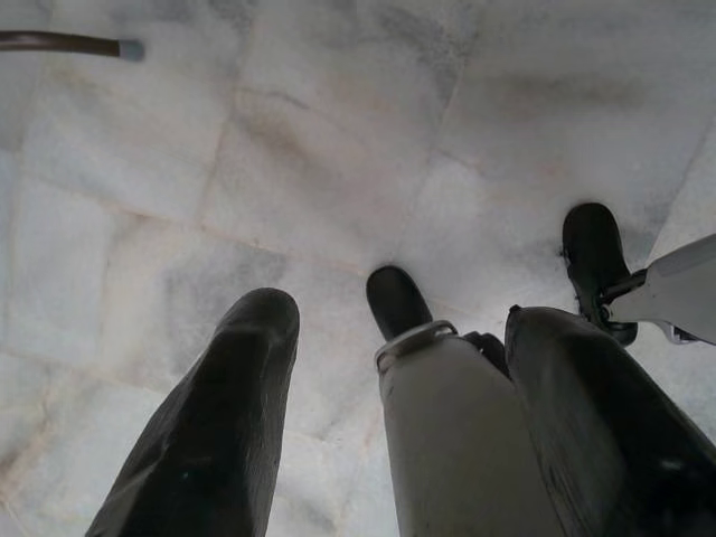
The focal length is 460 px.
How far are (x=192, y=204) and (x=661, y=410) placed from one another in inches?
25.58

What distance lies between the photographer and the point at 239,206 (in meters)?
0.635

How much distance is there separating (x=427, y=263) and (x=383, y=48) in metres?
0.296

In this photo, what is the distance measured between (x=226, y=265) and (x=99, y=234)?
0.637 feet

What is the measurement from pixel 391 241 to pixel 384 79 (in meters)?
0.218

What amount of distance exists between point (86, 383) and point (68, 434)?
0.089 meters

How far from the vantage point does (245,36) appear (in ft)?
2.010

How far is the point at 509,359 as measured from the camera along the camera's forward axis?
104mm

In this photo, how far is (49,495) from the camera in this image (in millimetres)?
695

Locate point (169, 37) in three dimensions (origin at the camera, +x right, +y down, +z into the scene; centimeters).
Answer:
(-26.5, -31.8, 61.8)

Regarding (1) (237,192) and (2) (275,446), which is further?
(1) (237,192)

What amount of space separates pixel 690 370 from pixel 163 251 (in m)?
0.779

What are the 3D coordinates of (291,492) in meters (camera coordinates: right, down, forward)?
(-0.104, 0.338, 0.671)

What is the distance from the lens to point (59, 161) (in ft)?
2.113

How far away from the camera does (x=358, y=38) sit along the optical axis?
60.3 centimetres

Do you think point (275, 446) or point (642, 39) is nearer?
point (275, 446)

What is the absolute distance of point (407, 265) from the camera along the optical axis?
629 millimetres

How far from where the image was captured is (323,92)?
2.012ft

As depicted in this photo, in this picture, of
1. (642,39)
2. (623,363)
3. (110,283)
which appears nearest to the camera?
(623,363)

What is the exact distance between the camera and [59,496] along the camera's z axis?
0.695 m

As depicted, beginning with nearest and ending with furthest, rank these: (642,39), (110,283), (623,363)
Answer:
(623,363) < (642,39) < (110,283)

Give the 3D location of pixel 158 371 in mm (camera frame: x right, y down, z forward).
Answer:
(-301, 155, 665)

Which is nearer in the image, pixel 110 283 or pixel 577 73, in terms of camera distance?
pixel 577 73
